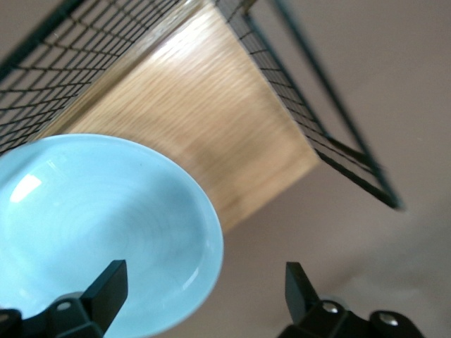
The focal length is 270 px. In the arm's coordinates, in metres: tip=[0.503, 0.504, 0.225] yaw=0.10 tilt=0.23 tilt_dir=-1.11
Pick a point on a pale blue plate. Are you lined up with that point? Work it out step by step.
Pale blue plate: at (88, 201)
Spot straight below the gripper: (207, 226)
Offset right in the picture ~ -0.087 m
Offset up in the picture ~ 0.025 m
Picture right, in the arm's axes = (cos(yaw), sin(yaw)) = (cos(0.10), sin(0.10)) = (0.995, 0.100)
Picture up, in the arm's axes = (-sin(yaw), cos(yaw)) = (-0.100, 0.995)
Move = offset right * picture right + offset up * picture up = -0.087 * (0.995, 0.100) + 0.025 * (-0.100, 0.995) = (-0.089, 0.016) m
New position = tip + move = (0.503, 0.504) + (-0.089, 0.016) = (0.414, 0.520) m
Distance to move = sqrt((-0.089)**2 + 0.016**2) = 0.090 m
Lined up (within 0.02 m)? 0.090 >= 0.02, so no
